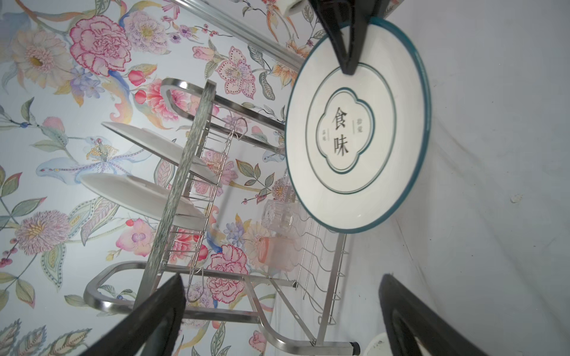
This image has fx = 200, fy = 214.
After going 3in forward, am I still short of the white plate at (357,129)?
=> yep
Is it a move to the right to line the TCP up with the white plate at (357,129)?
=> yep
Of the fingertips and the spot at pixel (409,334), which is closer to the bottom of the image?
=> The spot at pixel (409,334) is closer to the bottom edge than the fingertips.
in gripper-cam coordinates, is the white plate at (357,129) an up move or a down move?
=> Nudge it up.
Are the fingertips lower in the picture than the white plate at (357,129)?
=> Yep.
